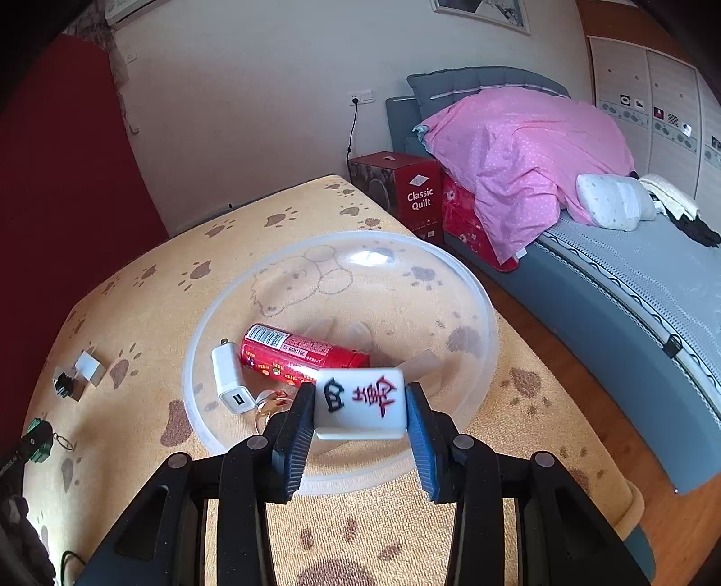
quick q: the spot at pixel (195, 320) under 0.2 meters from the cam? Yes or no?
No.
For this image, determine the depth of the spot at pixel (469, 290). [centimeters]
19.0
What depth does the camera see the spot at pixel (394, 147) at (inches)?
61.0
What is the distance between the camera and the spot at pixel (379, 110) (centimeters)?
138.7
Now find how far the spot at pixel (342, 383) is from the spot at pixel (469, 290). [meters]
0.123
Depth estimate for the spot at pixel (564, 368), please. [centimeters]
83.9
